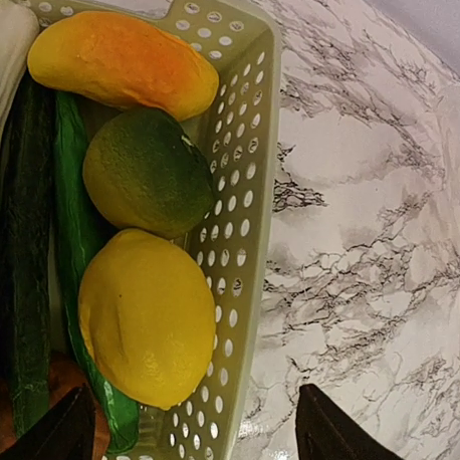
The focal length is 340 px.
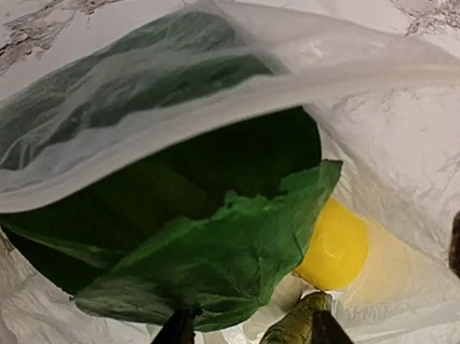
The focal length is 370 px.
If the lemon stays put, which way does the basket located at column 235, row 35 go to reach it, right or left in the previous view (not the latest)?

left

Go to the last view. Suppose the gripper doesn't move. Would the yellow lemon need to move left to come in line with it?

yes

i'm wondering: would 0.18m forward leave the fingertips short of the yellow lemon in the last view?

no

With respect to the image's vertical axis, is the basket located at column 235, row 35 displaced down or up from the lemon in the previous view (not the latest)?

up

